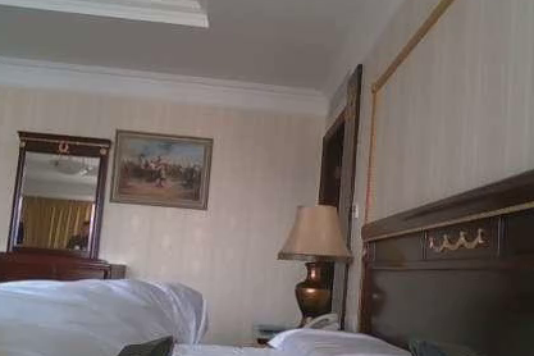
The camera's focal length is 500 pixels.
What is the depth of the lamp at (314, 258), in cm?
273.8
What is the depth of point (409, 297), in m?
1.78
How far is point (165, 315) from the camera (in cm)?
188.3
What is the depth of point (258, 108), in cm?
406.6
